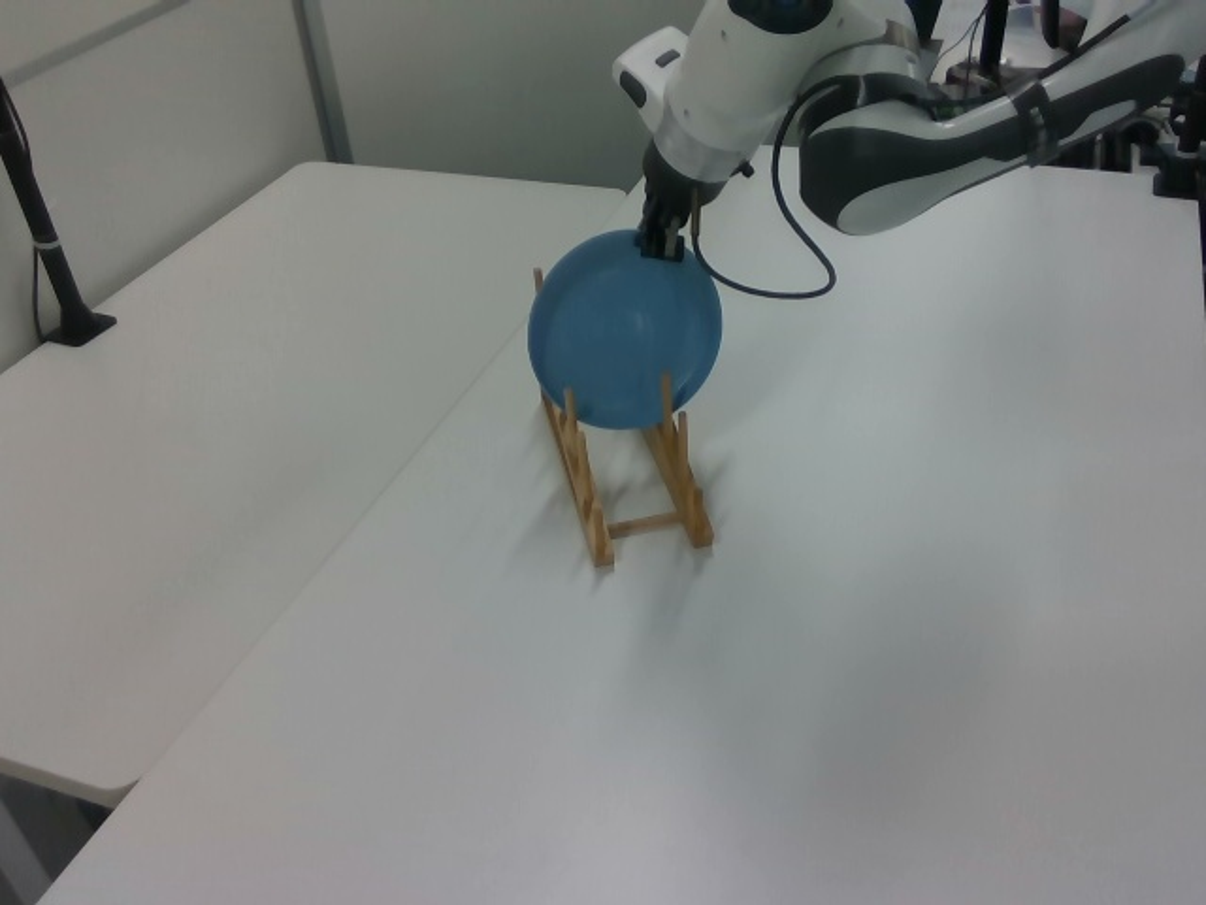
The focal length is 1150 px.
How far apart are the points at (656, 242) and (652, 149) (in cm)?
8.5
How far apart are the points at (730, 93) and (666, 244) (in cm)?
20.3
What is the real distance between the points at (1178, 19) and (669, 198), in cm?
39.4
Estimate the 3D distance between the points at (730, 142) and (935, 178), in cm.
15.9
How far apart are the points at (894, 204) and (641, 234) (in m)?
0.321
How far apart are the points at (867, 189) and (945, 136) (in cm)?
6.2
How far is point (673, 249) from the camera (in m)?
1.005
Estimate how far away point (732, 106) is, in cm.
82.9
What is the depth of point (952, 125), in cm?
79.4
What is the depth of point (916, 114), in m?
0.806
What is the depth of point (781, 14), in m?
0.767
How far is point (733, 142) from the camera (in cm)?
87.3
